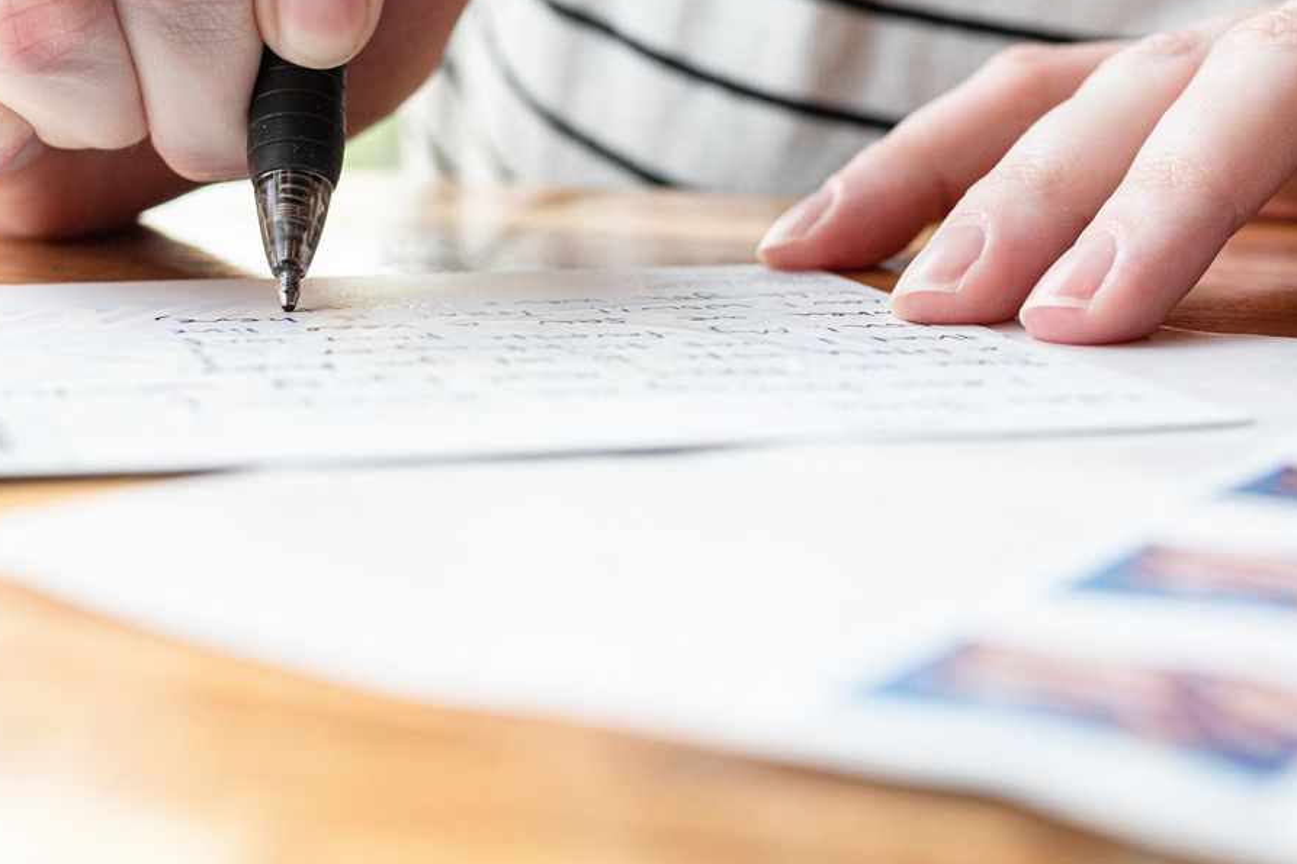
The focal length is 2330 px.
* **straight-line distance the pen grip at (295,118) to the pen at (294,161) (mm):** 6
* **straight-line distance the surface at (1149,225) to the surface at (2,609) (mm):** 144
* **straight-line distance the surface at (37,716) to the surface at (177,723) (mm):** 10
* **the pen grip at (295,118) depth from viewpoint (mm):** 280
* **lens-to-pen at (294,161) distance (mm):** 277
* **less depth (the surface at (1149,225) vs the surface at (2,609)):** surface at (2,609)
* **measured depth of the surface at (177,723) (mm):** 169
